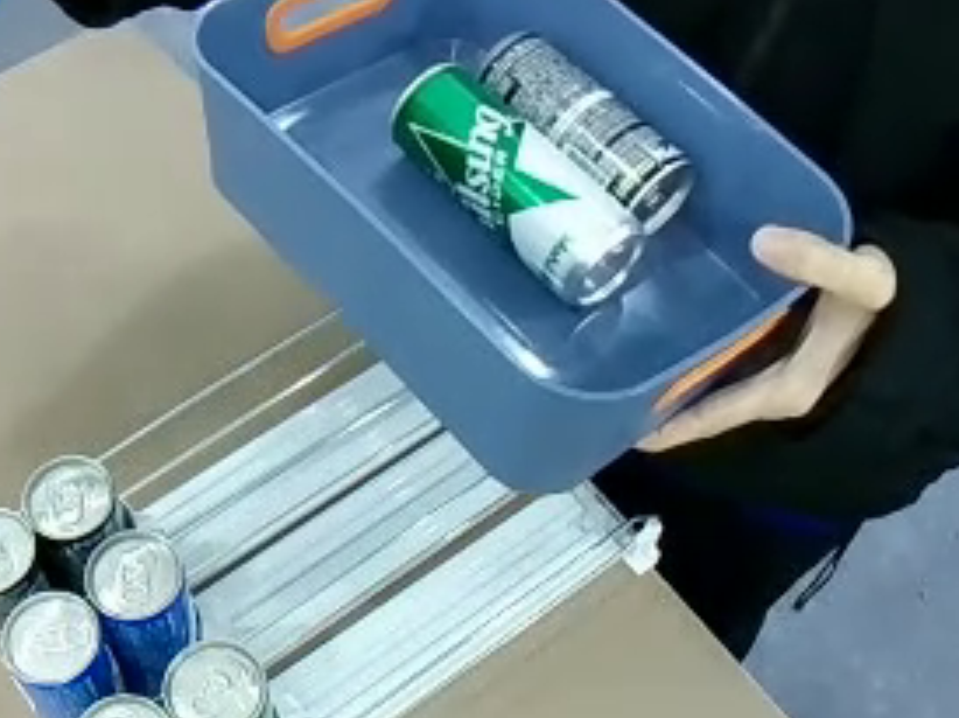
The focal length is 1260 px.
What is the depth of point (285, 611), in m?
0.786
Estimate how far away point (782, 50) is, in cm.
61.9
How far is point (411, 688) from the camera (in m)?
0.764
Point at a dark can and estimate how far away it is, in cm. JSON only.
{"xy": [215, 688], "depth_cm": 61.9}
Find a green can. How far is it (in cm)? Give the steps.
Location: (495, 162)
Edges: (483, 222), (555, 145)
Span in pixels = √((555 − 483)² + (222 − 145)²) = 105 px
True span ≈ 5.0 cm
Depth = focal length × true span / span in pixels = 1260 × 5.0 / 105 = 60.0 cm
